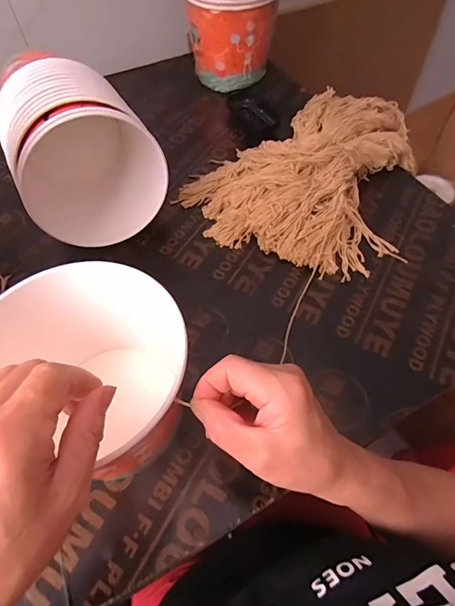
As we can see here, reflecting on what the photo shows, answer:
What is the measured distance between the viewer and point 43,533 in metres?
0.165

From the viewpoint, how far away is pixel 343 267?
47.5cm

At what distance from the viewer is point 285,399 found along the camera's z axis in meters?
0.235

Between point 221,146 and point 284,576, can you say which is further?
point 221,146

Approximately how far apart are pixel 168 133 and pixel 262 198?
25.6cm

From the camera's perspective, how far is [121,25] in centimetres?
68.4

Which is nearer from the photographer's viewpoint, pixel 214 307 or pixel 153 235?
pixel 214 307

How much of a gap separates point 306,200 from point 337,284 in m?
0.118

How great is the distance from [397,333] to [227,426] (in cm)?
26.5

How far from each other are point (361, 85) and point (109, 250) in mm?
1502

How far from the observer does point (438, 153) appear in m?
1.133

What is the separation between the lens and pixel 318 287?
1.508ft

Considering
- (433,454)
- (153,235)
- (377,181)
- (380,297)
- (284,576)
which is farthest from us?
(433,454)

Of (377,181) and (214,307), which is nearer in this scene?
(214,307)

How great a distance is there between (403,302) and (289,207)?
0.598ft

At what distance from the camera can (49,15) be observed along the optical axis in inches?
25.73

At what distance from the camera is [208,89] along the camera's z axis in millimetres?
707

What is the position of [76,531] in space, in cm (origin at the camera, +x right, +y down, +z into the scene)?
(-12.9, 19.5, 32.2)

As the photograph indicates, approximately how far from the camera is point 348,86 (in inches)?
61.81

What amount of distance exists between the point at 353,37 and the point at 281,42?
333 mm

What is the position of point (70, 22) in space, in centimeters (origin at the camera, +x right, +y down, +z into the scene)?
(-27.9, -49.8, 66.8)

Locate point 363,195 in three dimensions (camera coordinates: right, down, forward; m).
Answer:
(0.199, -0.157, 0.548)

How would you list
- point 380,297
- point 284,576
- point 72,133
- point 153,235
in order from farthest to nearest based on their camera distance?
1. point 153,235
2. point 380,297
3. point 72,133
4. point 284,576
